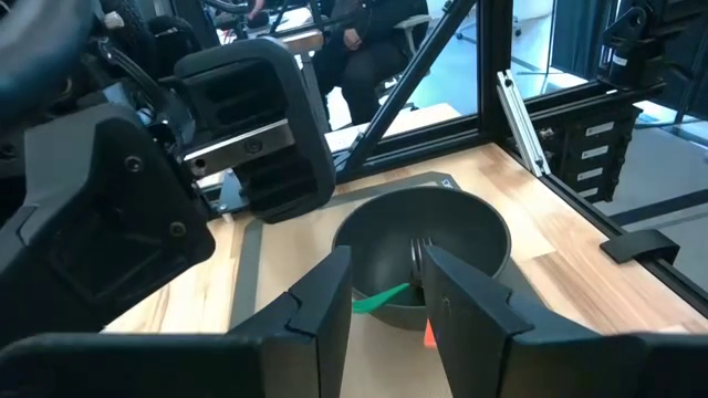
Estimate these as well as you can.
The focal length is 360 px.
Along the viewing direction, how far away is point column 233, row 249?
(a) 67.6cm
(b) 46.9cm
(b) 46.9cm
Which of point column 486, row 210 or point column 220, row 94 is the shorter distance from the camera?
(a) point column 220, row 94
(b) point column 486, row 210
(a) point column 220, row 94
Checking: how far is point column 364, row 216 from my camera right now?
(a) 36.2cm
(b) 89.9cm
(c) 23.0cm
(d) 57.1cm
(a) 36.2cm
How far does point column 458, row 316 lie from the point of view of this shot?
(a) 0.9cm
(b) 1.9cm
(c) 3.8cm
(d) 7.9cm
(d) 7.9cm
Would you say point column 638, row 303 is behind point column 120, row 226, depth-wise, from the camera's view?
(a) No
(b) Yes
(b) Yes
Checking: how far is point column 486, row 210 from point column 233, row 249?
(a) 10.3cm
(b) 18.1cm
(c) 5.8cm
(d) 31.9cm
(d) 31.9cm
